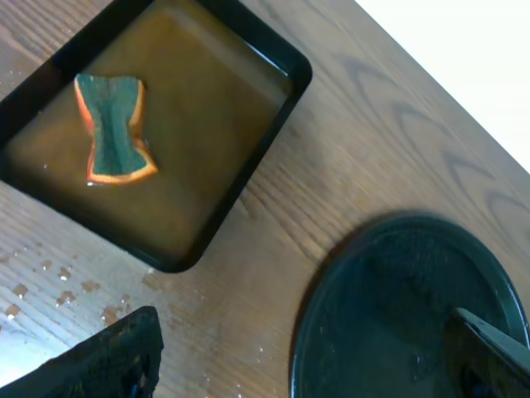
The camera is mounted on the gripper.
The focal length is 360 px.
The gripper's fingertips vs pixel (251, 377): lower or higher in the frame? In the frame, the gripper's fingertips appear higher than pixel (251, 377).
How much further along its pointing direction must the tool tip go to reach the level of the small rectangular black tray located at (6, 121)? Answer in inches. I'd say 8 inches.
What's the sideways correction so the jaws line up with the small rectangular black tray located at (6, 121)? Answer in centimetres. 23 centimetres to the left, more or less.
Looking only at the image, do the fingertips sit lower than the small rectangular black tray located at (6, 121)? Yes.
